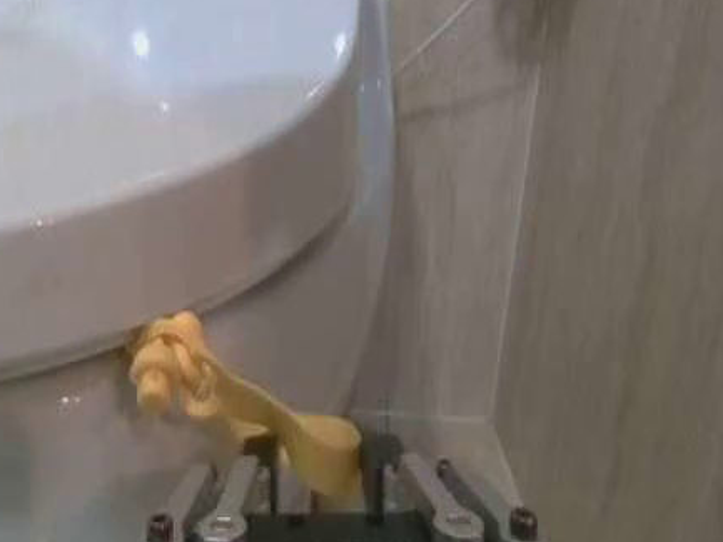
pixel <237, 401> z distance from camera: 20.1 centimetres
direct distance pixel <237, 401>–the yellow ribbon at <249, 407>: 0.5 centimetres
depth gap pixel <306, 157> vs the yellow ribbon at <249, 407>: 6.8 centimetres
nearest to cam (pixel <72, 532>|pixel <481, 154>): pixel <72, 532>
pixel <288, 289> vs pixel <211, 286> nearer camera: pixel <211, 286>
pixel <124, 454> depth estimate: 19.4 centimetres
